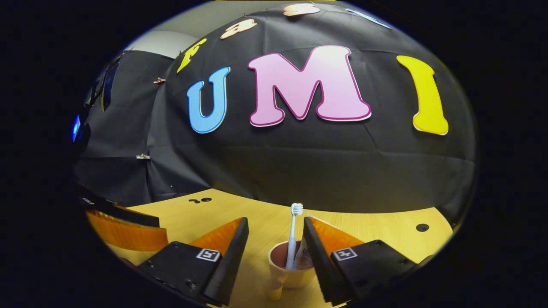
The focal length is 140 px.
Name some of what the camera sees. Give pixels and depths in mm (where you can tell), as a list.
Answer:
- desk [376,233]: 216 mm
- toothbrush [293,234]
- cup [288,268]

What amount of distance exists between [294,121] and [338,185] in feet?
0.800

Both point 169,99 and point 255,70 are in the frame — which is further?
point 169,99

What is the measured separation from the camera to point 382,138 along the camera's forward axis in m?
0.273

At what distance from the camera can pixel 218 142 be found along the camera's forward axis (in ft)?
1.750

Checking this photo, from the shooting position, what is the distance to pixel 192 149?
0.634m

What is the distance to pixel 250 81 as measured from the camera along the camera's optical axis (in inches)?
15.56

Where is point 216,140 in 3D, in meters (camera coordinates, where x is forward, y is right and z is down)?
(0.531, -0.238, -0.084)

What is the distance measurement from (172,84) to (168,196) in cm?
86.1

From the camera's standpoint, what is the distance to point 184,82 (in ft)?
1.781

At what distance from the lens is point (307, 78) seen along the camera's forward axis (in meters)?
0.320

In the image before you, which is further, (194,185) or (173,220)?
(194,185)

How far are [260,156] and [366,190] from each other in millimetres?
356

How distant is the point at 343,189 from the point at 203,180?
712mm

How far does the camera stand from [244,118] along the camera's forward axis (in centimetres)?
44.3

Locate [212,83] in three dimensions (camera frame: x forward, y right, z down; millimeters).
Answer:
(464, -267, -364)

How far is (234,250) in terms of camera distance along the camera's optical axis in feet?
0.259

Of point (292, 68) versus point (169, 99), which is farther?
point (169, 99)
